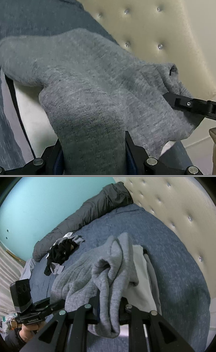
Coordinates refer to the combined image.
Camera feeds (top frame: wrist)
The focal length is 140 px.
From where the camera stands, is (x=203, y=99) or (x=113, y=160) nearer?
(x=113, y=160)

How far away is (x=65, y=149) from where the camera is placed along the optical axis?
82 mm

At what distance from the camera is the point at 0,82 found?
252 mm

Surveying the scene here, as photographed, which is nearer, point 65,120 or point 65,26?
point 65,120

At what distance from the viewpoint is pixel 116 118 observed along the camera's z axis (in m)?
0.090

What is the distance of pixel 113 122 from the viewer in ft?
0.288

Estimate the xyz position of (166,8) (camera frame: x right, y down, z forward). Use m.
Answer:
(0.187, -0.249, 0.387)

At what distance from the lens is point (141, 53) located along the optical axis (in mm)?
483

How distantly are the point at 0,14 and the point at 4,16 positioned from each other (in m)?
0.019

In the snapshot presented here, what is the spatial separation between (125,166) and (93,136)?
0.029 metres

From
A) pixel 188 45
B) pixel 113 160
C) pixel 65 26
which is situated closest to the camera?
pixel 113 160

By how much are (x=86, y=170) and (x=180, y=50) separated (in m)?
0.436

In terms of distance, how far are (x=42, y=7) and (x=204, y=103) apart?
58.6cm

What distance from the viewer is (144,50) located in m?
0.473

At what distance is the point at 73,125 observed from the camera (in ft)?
0.279

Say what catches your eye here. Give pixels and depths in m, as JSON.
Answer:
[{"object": "padded headboard", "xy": [140, 14], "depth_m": 0.440}]

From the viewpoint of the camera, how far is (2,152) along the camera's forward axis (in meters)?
0.184

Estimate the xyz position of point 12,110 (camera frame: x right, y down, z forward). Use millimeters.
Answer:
(-160, 36, 210)
